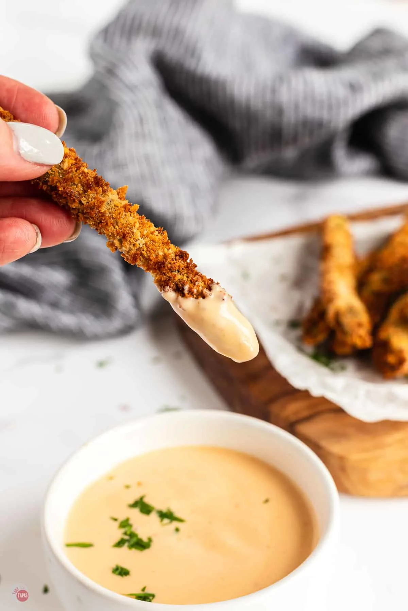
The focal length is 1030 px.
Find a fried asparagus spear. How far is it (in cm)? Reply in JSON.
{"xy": [342, 288], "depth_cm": 45.7}
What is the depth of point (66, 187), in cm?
32.0
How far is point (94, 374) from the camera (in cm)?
46.1
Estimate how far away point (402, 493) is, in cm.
37.4
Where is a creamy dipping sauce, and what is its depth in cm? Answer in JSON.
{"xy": [211, 534], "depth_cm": 32.2}
